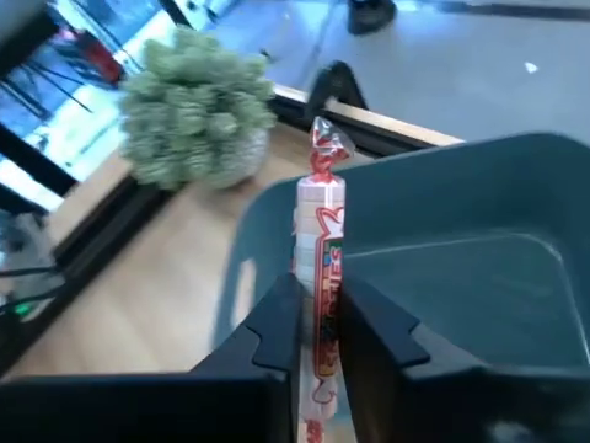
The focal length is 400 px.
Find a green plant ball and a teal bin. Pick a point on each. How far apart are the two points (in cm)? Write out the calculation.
Green plant ball: at (193, 107), depth ≈ 31.1 cm
Teal bin: at (521, 234), depth ≈ 25.5 cm
Difference across the image ≈ 24.4 cm
Depth difference = 31.1 - 25.5 = 5.6 cm
Straight-line distance = sqrt(difference across the image^2 + depth difference^2) = sqrt(24.4^2 + 5.6^2) = 25.0 cm
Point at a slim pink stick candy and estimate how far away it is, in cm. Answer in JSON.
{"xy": [317, 266], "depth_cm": 9.7}
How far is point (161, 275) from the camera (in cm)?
39.0
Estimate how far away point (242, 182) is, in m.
0.41
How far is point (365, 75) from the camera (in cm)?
177.1
